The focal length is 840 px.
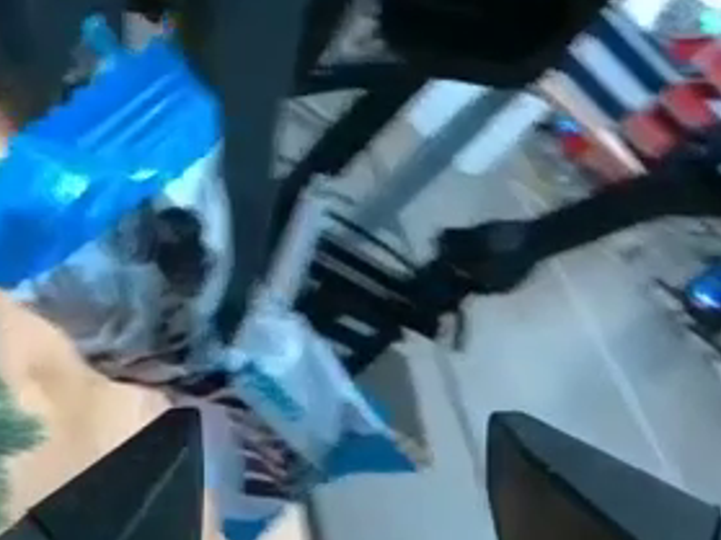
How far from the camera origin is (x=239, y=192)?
0.104m

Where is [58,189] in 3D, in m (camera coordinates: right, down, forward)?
(-0.032, -0.009, 0.086)

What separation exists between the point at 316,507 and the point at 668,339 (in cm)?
530.9

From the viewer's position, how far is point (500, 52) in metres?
0.185

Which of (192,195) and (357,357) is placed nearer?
(192,195)

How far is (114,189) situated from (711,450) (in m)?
5.353

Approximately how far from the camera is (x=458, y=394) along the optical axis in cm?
314.7

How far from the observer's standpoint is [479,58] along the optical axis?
183 mm

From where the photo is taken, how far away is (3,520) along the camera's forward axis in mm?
336

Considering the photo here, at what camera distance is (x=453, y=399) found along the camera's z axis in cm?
309.6

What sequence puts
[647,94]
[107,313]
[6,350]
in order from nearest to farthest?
[107,313] → [6,350] → [647,94]

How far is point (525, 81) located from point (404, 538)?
7.376ft

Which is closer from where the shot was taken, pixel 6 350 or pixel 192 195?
pixel 192 195

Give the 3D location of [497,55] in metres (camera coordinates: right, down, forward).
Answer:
(0.029, -0.046, 0.185)

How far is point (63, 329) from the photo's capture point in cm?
9.1

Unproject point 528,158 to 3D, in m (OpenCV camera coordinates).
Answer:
(1.108, -0.745, 5.817)

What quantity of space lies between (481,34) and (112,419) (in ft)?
1.445

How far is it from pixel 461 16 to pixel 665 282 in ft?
21.499

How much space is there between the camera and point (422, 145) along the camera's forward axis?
2864 mm

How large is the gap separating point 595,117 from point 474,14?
2.581m

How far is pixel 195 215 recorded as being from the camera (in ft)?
0.308

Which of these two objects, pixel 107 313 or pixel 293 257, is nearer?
pixel 107 313

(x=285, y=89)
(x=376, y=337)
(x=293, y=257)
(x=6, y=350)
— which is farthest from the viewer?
(x=376, y=337)
